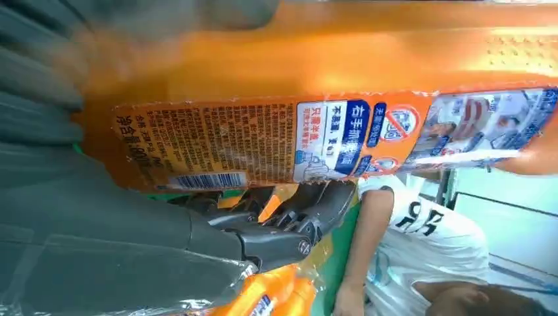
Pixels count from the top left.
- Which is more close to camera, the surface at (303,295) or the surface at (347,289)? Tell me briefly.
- The surface at (303,295) is nearer the lens.
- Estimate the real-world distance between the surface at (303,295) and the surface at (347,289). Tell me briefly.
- About 34.9 centimeters, straight-line.
